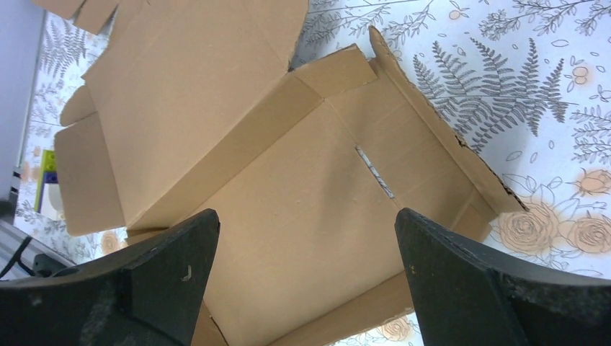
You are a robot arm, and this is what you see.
**Question:** Quick one: depth of point (94, 79) (m)?
**Answer:** 0.432

**Question:** what is distance of point (154, 275) to the camera
Measure in m.
**Answer:** 0.088

**Question:** What is the depth value of point (539, 61) (m)?
**Answer:** 0.244

**Question:** So how far away from us is point (398, 262) in this picture (m)?
**Answer:** 0.283

**Question:** Checking: how far is point (398, 262) from point (382, 251) (m)?
**Answer:** 0.016

**Question:** Point (326, 109) and point (539, 61): distance (m)?
**Answer:** 0.180

**Question:** Distance from camera: which is greater, point (204, 251) or point (326, 109)?
**Answer:** point (326, 109)

